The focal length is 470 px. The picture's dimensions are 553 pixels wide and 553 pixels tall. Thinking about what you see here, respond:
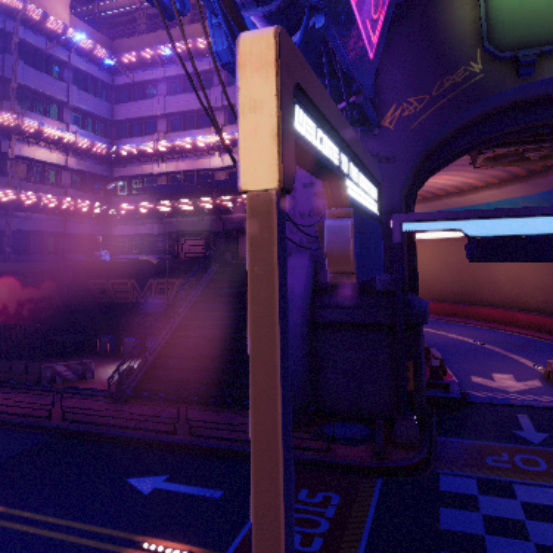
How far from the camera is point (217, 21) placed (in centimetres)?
886

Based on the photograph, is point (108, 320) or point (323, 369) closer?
point (323, 369)

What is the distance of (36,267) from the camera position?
98.5ft

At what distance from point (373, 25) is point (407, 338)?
10595 millimetres

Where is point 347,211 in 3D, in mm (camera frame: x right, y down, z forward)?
(722, -693, 4809)

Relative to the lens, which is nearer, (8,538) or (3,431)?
(8,538)

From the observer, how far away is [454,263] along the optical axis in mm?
46610

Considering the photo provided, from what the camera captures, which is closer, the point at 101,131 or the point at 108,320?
the point at 108,320

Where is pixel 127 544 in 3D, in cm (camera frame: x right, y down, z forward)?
(-323, 565, 1109)

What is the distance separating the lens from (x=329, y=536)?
1134 cm

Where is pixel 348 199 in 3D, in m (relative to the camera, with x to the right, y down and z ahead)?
(0.73, -0.81, 4.76)

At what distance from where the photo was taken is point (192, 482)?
13888 mm

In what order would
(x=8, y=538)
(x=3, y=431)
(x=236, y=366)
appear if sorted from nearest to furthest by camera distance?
(x=8, y=538), (x=3, y=431), (x=236, y=366)

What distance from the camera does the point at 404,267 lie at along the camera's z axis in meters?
18.0

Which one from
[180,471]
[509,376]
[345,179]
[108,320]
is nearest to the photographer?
[345,179]

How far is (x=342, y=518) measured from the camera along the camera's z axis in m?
12.0

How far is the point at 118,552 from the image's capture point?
10836 mm

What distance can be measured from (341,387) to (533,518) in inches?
291

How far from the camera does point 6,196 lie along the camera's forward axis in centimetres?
2746

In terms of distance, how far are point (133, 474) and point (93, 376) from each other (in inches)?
451

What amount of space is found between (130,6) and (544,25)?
1668 inches

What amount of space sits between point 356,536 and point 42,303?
85.8ft

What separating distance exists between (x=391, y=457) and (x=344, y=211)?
39.1 feet
